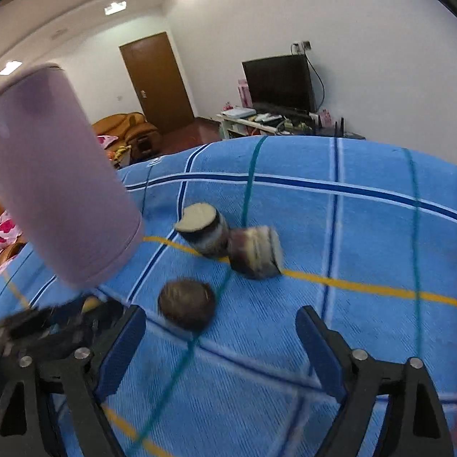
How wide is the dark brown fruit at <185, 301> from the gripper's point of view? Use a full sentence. The width across the dark brown fruit at <185, 301> works out to 0.041 meters.
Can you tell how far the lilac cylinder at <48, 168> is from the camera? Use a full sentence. The depth of the lilac cylinder at <48, 168> is 0.134 meters.
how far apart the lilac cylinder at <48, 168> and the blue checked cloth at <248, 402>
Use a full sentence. As the crow flies, the lilac cylinder at <48, 168> to the blue checked cloth at <248, 402> is 0.225 meters.
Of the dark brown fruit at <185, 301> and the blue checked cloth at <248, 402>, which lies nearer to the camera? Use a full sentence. The dark brown fruit at <185, 301> and the blue checked cloth at <248, 402> differ in depth, and the closer of them is the blue checked cloth.
